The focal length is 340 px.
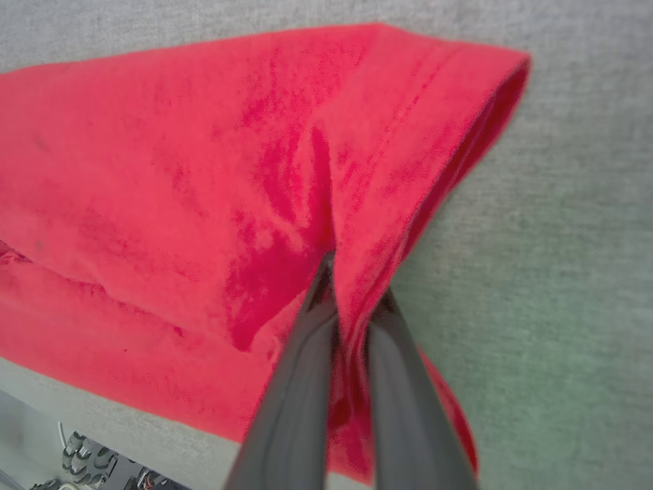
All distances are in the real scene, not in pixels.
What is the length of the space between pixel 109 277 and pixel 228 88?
0.082 meters

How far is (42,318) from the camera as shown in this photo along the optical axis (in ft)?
0.536

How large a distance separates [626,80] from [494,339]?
70mm

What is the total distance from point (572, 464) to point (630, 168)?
8.0cm

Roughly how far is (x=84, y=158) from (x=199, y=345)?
8.5cm

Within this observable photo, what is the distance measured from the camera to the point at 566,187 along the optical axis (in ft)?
0.251

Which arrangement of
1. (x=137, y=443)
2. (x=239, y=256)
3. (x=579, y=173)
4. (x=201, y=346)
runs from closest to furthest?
(x=579, y=173) → (x=239, y=256) → (x=201, y=346) → (x=137, y=443)

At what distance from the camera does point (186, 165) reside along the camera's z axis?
0.112 meters

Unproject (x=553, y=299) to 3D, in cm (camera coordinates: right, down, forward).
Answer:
(5.8, 1.4, 8.1)

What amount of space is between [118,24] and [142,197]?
0.230 ft

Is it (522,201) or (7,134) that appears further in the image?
(7,134)

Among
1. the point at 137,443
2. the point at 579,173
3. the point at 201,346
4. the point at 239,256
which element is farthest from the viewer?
the point at 137,443

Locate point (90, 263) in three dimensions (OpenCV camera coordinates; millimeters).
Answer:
(-91, 7, 130)

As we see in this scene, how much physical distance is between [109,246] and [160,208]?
28 millimetres

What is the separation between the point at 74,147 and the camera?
0.132 m

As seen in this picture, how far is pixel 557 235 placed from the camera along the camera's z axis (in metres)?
0.079

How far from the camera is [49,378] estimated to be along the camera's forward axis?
192 mm

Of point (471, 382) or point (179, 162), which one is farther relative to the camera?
point (179, 162)

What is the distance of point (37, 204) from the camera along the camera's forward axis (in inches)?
5.79

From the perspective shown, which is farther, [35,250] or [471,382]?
[35,250]

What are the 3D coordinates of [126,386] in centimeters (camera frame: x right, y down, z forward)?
(-9.3, 6.5, 15.6)

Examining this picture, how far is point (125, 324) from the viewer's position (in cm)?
14.1

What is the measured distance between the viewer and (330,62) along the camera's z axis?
8.9cm
